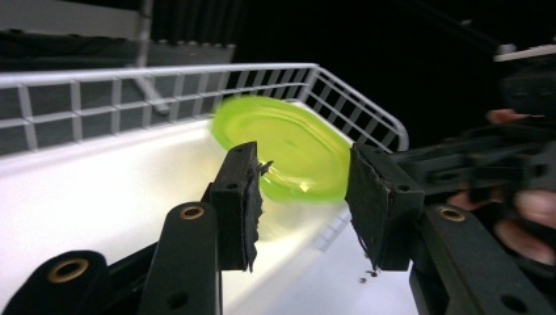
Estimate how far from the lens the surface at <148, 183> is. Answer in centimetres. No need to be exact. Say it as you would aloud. twenty centimetres
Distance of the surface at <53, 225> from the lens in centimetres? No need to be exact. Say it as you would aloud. sixteen centimetres
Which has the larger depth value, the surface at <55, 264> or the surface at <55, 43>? the surface at <55, 43>
